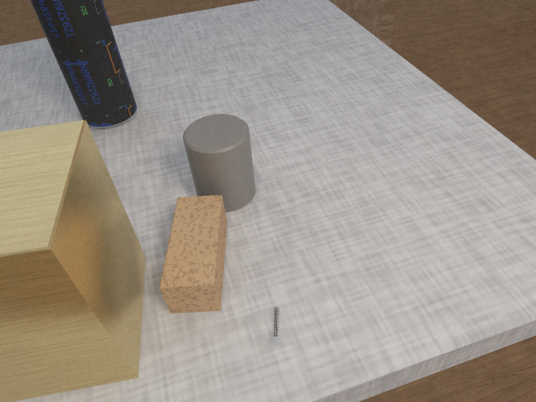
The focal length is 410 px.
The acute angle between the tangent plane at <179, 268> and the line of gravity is 90 degrees.
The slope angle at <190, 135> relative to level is 0 degrees.
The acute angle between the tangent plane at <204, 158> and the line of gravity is 0 degrees.
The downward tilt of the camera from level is 44 degrees.
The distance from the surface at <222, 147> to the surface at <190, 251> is 7 centimeters.
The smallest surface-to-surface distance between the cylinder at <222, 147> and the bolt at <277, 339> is 9 centimeters.
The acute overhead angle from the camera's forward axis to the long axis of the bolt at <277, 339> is 5 degrees.
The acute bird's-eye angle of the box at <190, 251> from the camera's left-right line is 89 degrees.
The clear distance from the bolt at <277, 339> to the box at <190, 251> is 3 centimeters.
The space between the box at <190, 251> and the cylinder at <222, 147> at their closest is 1 centimeter.
